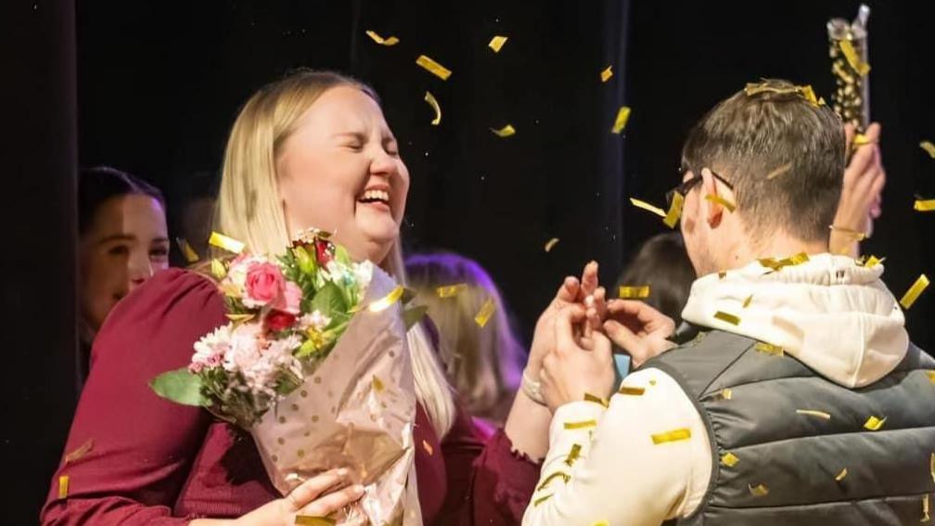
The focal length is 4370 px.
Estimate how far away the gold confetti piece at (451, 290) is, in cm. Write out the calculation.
Opposite edges: (435, 292), (466, 288)
Actual size ≈ 3.9 cm
Apparent size = √((466 − 435)² + (292 − 288)²) = 31 px
Depth = focal length × actual size ÷ apparent size = 4370 × 3.9 ÷ 31 = 549.8 cm
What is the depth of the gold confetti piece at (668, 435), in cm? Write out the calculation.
Opposite edges: (651, 440), (691, 432)
Actual size ≈ 4.2 cm
Apparent size = √((691 − 651)² + (440 − 432)²) = 41 px
Depth = focal length × actual size ÷ apparent size = 4370 × 4.2 ÷ 41 = 447.7 cm
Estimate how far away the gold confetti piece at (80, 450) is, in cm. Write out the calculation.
Opposite edges: (62, 458), (94, 446)
Actual size ≈ 3.5 cm
Apparent size = √((94 − 62)² + (458 − 446)²) = 34 px
Depth = focal length × actual size ÷ apparent size = 4370 × 3.5 ÷ 34 = 449.9 cm
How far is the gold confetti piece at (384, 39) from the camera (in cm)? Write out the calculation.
Opposite edges: (365, 33), (399, 42)
Actual size ≈ 4.5 cm
Apparent size = √((399 − 365)² + (42 − 33)²) = 35 px
Depth = focal length × actual size ÷ apparent size = 4370 × 4.5 ÷ 35 = 561.9 cm
